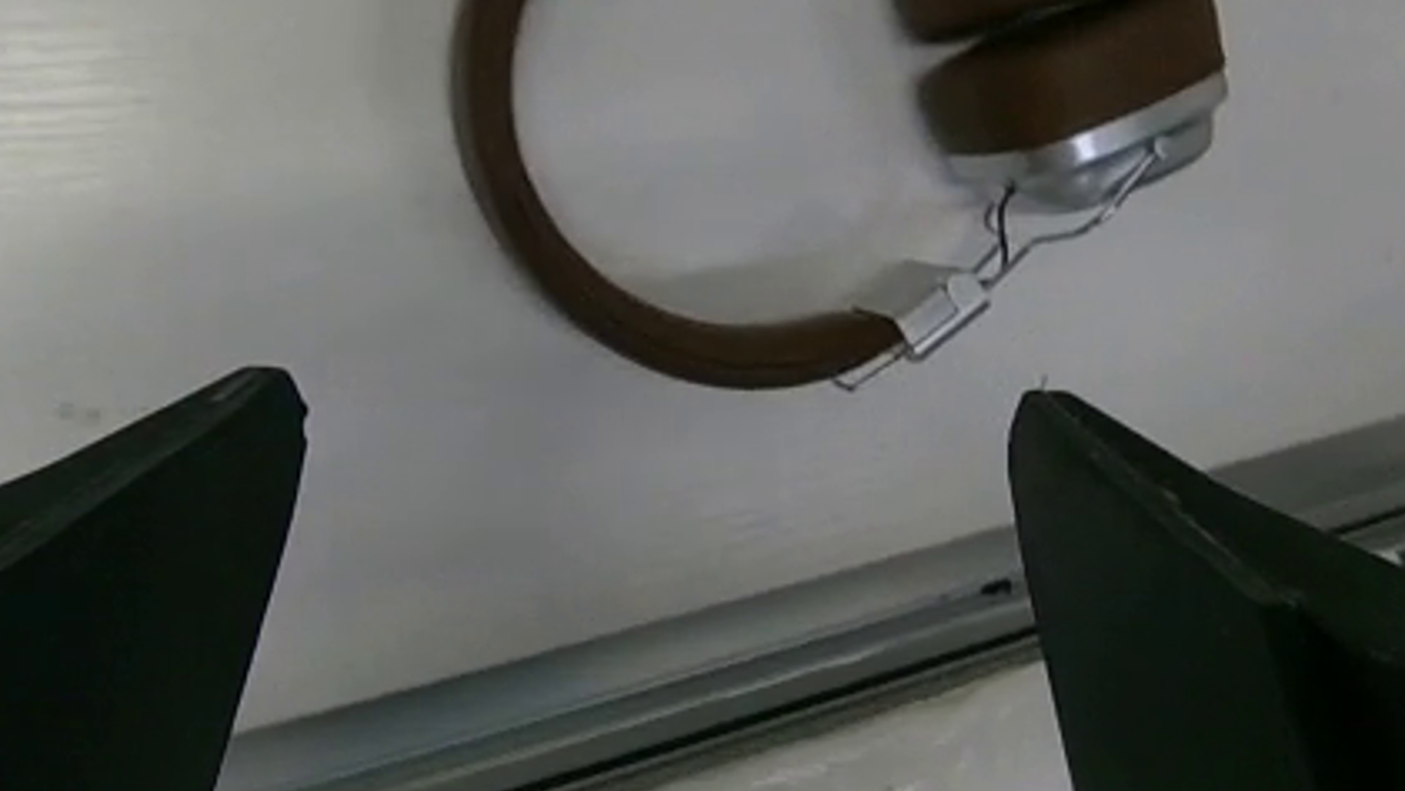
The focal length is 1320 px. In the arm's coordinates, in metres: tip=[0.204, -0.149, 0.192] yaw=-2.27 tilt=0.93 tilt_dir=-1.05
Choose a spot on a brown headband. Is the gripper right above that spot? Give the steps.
Brown headband: pixel (689, 348)
Going straight down, the gripper lands at: (349, 304)
Gap right in the picture ≈ 0.076 m
Gap up in the picture ≈ -0.010 m
Picture right, in the arm's axes = (cos(yaw), sin(yaw)) = (cos(-2.27), sin(-2.27)) = (-0.644, -0.765)
Picture up, in the arm's axes = (-sin(yaw), cos(yaw)) = (0.765, -0.644)
Move = gap right × picture right + gap up × picture up = 0.076 × (-0.644, -0.765) + (-0.010) × (0.765, -0.644) = (-0.057, -0.052) m
Target = tip + move = (0.204, -0.149) + (-0.057, -0.052) = (0.147, -0.201) m
Distance to move = √((-0.057)² + (-0.052)²) = 0.077 m
Lined up (within 0.02 m)? 0.077 ≥ 0.02, so no
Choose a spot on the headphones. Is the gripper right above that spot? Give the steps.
Headphones: pixel (1082, 88)
Going straight down, the gripper lands at: (349, 304)
Gap right in the picture ≈ 0.167 m
Gap up in the picture ≈ 0.055 m
Picture right, in the arm's axes = (cos(yaw), sin(yaw)) = (cos(-2.27), sin(-2.27)) = (-0.644, -0.765)
Picture up, in the arm's axes = (-sin(yaw), cos(yaw)) = (0.765, -0.644)
Move = gap right × picture right + gap up × picture up = 0.167 × (-0.644, -0.765) + 0.055 × (0.765, -0.644) = (-0.065, -0.163) m
Target = tip + move = (0.204, -0.149) + (-0.065, -0.163) = (0.139, -0.312) m
Distance to move = √((-0.065)² + (-0.163)²) = 0.175 m
Lined up (within 0.02 m)? 0.175 ≥ 0.02, so no
